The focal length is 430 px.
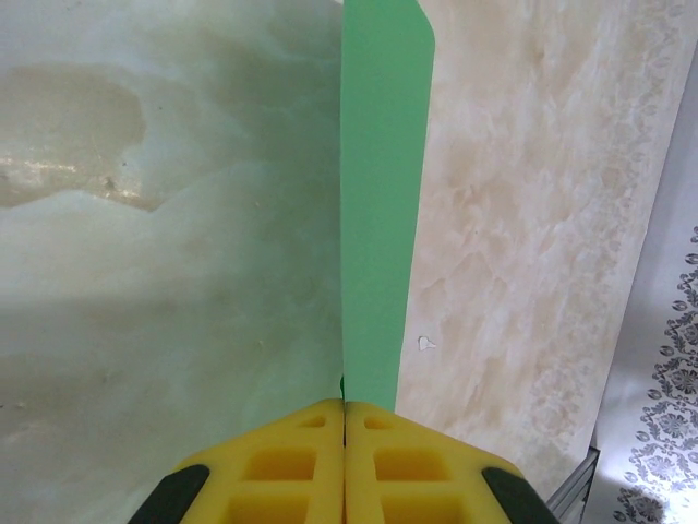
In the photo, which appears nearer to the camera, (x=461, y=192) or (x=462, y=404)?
(x=461, y=192)

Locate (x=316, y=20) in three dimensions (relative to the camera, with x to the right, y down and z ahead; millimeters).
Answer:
(-7, -68, 117)

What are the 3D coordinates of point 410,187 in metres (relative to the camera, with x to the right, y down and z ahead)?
(0.024, -0.028, 0.152)

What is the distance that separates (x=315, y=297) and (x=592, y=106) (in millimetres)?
255

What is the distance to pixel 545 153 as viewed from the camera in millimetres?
245

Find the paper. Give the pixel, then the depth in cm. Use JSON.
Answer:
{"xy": [381, 219], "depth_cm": 14.0}

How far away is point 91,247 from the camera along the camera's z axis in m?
0.091

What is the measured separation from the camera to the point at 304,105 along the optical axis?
12.1cm

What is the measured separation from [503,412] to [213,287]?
247 millimetres

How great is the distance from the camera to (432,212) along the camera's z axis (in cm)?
17.7

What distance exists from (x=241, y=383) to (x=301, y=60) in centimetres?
9.3

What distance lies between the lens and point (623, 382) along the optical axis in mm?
569

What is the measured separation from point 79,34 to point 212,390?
0.293 feet

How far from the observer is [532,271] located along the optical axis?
0.890 feet

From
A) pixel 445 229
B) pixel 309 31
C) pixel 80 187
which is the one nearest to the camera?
pixel 80 187

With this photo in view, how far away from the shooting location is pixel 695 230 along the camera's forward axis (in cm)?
51.4

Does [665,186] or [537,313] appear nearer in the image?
[537,313]

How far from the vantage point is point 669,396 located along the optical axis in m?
0.536
